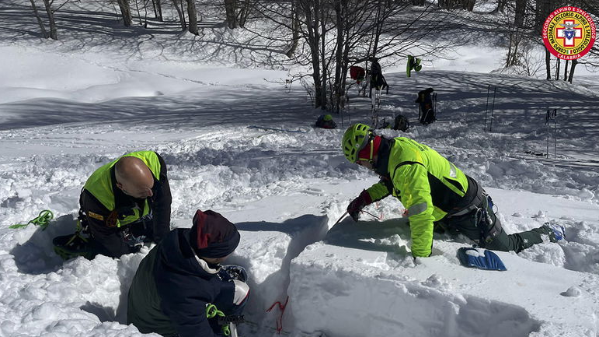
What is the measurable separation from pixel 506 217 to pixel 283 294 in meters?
2.61

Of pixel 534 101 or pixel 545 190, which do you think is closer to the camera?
pixel 545 190

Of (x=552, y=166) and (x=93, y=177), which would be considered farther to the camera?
(x=552, y=166)

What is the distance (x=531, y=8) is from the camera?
14.0 metres

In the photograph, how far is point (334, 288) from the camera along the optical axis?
12.0 ft

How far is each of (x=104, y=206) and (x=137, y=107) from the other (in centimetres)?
993

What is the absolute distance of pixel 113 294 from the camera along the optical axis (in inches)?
154

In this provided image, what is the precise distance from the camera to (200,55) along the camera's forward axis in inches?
837

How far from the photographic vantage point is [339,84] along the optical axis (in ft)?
40.4

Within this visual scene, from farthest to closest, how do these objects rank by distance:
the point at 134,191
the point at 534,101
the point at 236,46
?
the point at 236,46
the point at 534,101
the point at 134,191

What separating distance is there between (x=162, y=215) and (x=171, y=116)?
8.27m

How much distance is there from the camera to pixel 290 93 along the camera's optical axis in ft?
50.7

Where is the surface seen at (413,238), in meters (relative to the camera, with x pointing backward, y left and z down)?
(-3.75, -0.88, 0.54)

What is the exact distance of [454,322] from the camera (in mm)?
3274

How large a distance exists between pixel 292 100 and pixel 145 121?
4.56 meters

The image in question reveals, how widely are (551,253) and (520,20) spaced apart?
696 inches

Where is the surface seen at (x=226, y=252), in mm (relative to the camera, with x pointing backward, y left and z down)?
(-2869, 429, 493)

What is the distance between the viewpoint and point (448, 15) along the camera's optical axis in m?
28.2

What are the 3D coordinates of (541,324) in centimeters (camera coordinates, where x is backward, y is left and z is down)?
(-303, -151, 97)

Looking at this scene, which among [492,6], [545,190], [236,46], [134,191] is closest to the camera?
[134,191]

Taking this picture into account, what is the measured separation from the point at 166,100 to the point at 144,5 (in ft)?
40.1

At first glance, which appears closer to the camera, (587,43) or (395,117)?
(395,117)

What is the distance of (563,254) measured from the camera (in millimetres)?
4340
